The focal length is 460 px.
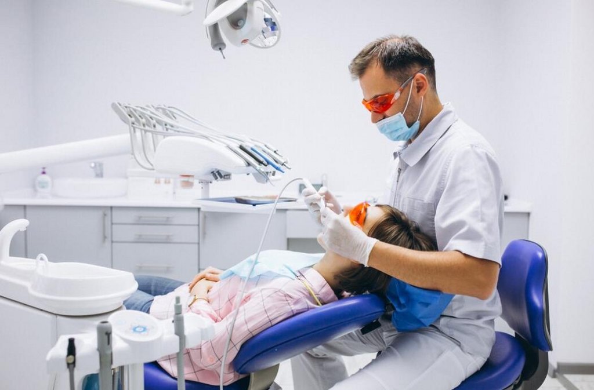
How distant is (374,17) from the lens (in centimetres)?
339

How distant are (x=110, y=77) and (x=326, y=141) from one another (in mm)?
1686

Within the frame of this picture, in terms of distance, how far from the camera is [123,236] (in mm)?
2965

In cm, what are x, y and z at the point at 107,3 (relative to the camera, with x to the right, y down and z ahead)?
(-140, -141, 342)

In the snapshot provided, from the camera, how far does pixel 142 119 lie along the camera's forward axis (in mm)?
1233

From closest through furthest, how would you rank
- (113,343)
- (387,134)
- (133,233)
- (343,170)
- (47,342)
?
(113,343) → (47,342) → (387,134) → (133,233) → (343,170)

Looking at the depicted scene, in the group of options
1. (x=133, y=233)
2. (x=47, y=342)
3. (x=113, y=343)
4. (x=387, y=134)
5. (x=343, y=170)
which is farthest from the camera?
(x=343, y=170)

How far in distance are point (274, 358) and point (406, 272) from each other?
1.39ft

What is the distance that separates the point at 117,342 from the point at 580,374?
2.61 metres

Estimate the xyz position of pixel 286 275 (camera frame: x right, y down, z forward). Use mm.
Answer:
(-35, 261, 1501)

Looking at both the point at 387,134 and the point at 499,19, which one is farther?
the point at 499,19

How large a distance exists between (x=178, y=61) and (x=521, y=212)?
2.59 meters

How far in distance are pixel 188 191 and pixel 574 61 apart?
253 centimetres

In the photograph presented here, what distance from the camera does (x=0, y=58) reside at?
10.2 feet

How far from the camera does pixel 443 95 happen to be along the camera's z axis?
3455 millimetres

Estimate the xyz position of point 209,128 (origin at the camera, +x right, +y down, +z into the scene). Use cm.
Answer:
(-25, -19, 131)

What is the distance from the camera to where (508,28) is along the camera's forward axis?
3.22 m

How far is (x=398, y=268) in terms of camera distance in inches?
49.5

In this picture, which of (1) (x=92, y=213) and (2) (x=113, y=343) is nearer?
(2) (x=113, y=343)

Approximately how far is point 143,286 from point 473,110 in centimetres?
270

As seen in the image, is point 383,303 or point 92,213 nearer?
point 383,303

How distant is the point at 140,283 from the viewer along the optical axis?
5.82ft

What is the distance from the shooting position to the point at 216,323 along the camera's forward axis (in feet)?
4.53
